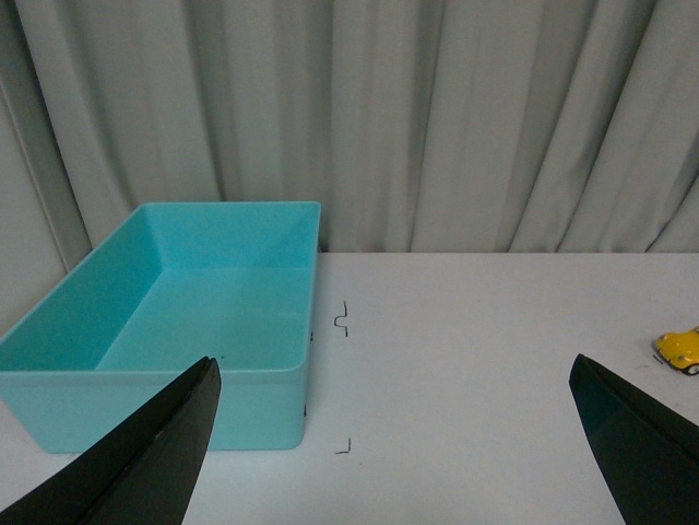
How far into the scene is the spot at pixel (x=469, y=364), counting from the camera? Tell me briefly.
46.7 cm.
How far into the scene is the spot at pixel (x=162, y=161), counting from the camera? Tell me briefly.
56.5 cm.
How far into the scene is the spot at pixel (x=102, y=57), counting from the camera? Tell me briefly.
50.1 cm.
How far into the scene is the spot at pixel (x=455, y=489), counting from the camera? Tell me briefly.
34.9 cm.
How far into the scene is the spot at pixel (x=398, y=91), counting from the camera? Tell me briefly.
52.6 cm.
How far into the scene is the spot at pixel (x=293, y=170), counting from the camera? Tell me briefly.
58.3 cm.
